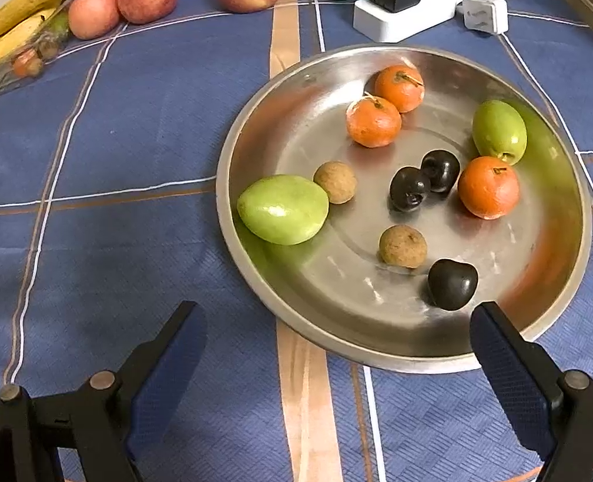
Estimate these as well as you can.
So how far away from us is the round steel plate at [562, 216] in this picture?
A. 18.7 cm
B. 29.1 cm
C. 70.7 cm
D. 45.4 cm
A
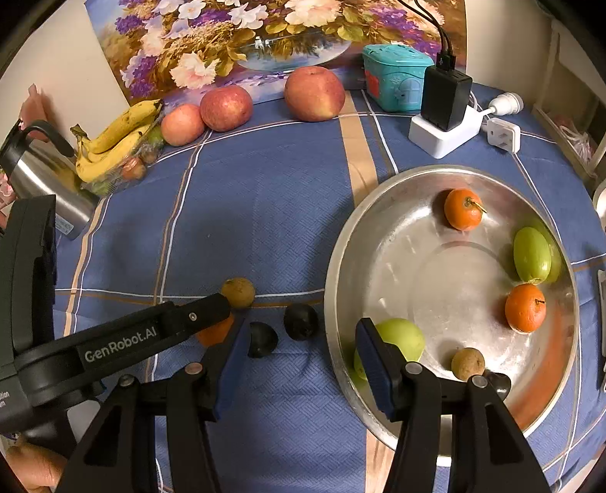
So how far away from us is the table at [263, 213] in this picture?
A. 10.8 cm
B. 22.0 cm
B
